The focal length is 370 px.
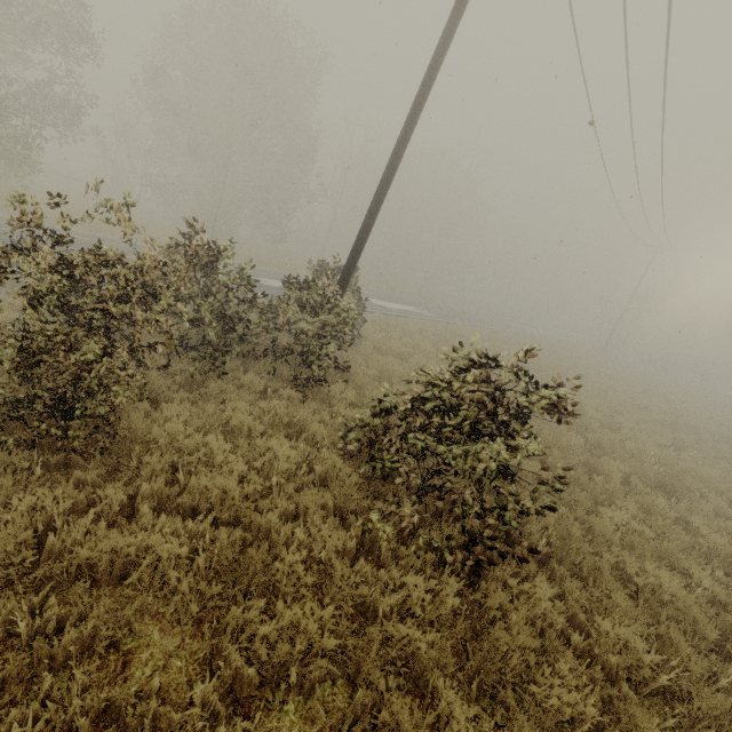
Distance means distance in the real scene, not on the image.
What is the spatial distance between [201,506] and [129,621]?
1230 millimetres

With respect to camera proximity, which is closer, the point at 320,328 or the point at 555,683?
the point at 555,683

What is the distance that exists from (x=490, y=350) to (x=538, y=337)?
1838 cm

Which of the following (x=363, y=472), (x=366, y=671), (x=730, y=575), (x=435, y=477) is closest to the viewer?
(x=366, y=671)

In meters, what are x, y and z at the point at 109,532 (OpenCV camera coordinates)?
(-2.38, 1.55, 3.40)

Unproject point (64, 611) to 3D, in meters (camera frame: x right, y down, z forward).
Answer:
(-2.48, 2.02, 3.02)

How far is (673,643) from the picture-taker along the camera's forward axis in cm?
432

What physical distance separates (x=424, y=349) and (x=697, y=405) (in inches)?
930

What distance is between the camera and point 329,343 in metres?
8.16

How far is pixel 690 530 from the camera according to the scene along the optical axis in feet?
26.2

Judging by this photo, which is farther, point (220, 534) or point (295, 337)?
point (295, 337)

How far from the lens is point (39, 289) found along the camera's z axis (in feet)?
10.8

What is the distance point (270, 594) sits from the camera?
12.4 ft

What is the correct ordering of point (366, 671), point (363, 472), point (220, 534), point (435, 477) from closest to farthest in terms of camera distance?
point (366, 671) < point (220, 534) < point (435, 477) < point (363, 472)

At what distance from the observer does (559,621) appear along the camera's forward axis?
14.9 ft

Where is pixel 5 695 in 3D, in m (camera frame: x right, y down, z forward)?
(-2.49, 2.28, 2.53)

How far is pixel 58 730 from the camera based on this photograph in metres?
2.42

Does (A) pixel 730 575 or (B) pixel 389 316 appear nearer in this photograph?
(A) pixel 730 575

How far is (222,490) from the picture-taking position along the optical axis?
4.64m

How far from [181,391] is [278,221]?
2939 centimetres
